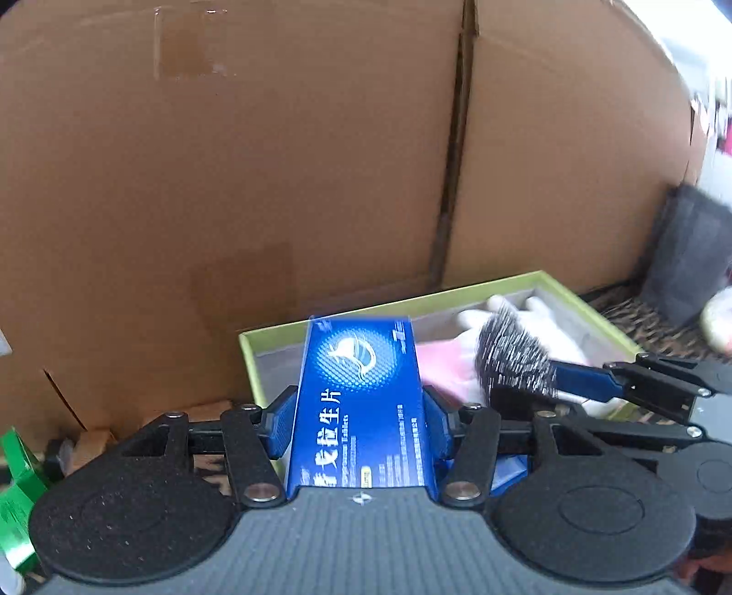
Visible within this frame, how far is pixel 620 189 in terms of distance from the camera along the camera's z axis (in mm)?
348

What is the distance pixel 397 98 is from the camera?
0.20 m

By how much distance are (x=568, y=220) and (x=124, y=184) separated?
0.42m

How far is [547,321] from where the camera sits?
0.909 ft

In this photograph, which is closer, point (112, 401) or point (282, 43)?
point (282, 43)

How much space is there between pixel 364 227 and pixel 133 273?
0.546 feet

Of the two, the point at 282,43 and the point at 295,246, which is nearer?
the point at 282,43

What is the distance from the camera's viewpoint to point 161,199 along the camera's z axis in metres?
0.17

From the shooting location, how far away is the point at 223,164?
0.18 meters

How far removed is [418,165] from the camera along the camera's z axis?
23.6cm

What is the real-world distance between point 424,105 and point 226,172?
0.473 ft

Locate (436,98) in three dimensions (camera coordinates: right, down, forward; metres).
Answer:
(0.055, -0.154, 0.209)

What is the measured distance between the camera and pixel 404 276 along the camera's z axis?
287 millimetres

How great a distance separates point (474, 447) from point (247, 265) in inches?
7.44

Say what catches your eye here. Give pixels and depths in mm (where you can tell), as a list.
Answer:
- blue tablet box [362, 394]
- dark bag [686, 261]
- brown box [92, 442]: 196 mm
- open green box [577, 311]: 258 mm
- cardboard wall [275, 160]: 190 mm

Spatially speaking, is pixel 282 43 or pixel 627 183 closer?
pixel 282 43

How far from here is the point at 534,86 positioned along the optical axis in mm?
222

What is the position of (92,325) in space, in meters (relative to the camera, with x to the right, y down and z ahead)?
(-0.188, 0.011, 0.183)
